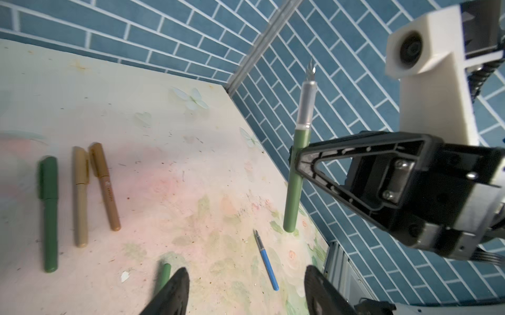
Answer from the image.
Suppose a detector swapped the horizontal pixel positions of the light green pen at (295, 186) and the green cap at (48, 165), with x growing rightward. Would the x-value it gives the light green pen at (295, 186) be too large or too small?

too small

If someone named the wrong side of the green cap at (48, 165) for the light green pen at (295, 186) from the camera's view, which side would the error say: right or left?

left

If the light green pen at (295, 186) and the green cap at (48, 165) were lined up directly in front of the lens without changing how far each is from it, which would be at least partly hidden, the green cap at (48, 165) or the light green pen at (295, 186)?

the green cap

